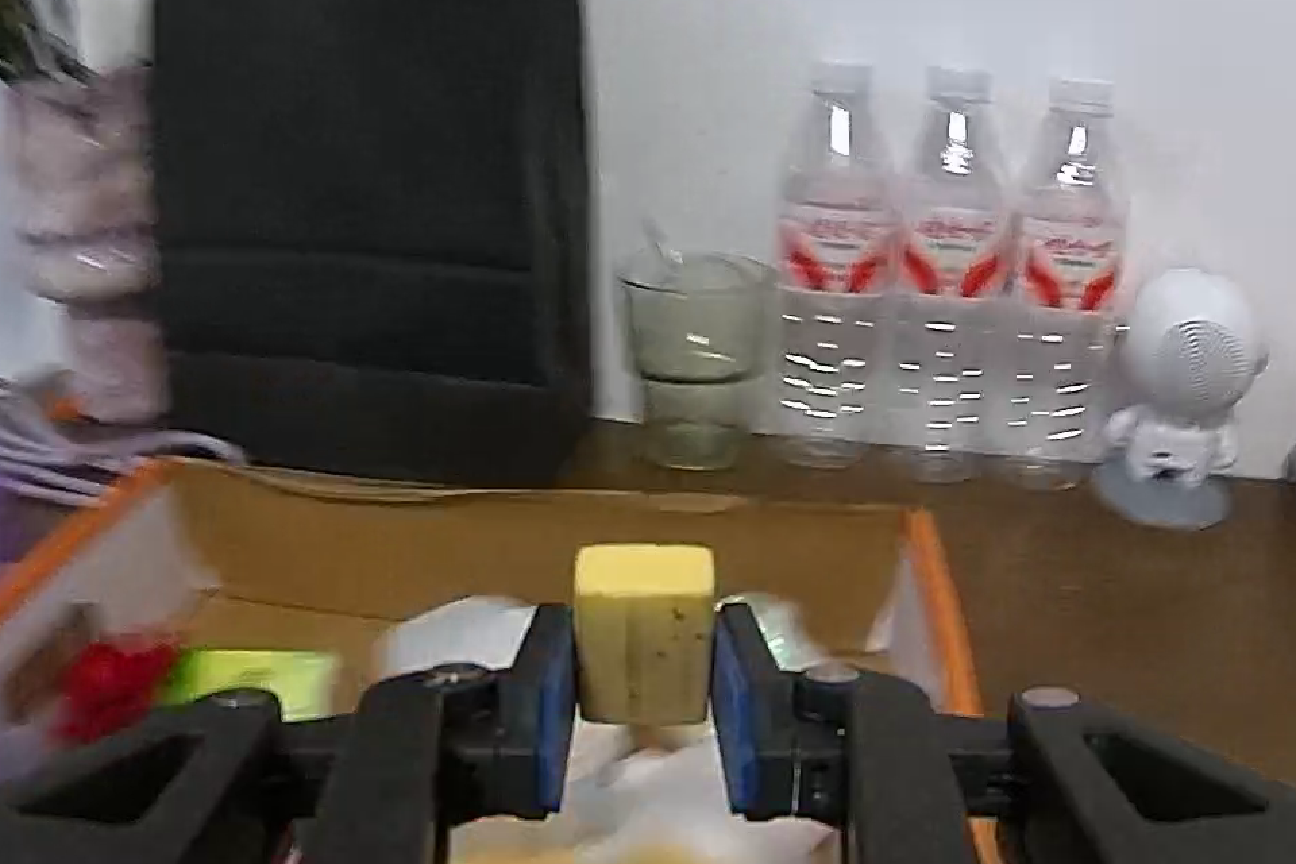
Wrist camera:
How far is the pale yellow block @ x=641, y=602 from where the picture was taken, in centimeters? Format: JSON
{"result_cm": 12.1}
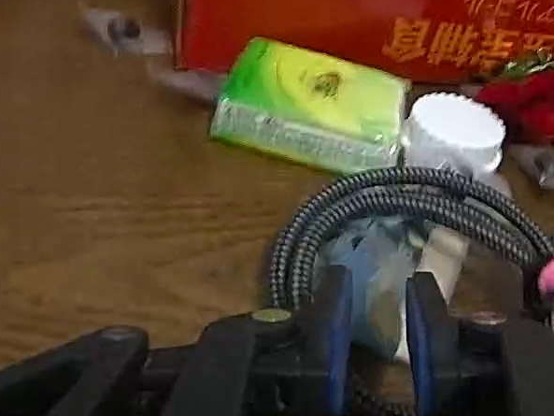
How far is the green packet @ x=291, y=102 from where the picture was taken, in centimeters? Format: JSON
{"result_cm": 24.3}
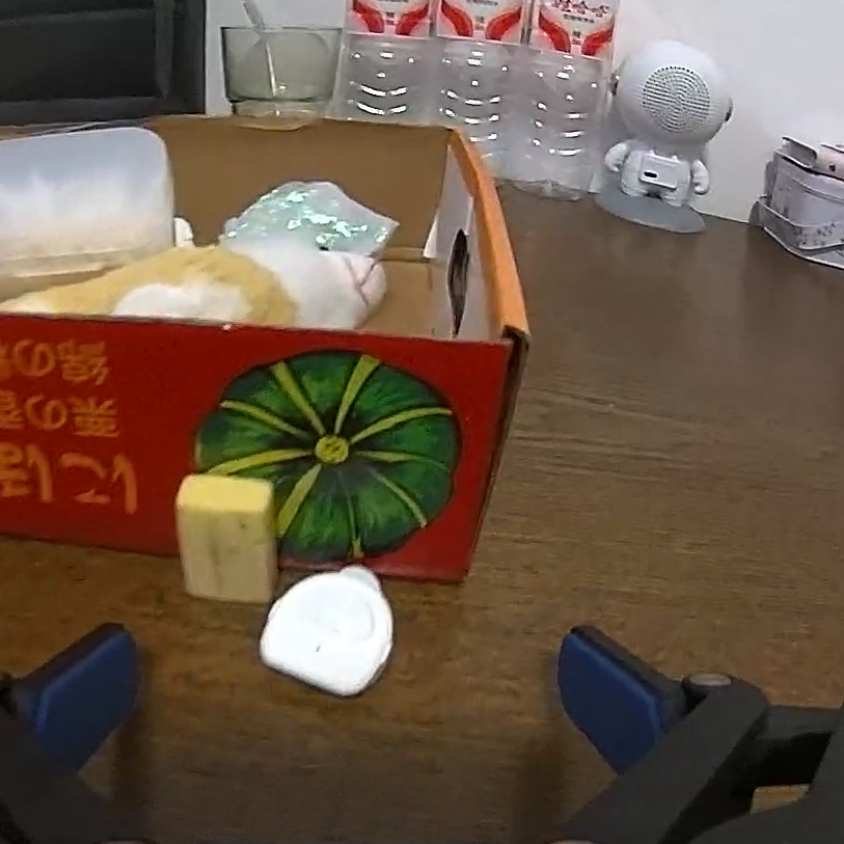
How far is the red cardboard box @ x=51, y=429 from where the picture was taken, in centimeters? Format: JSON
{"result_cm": 17.4}
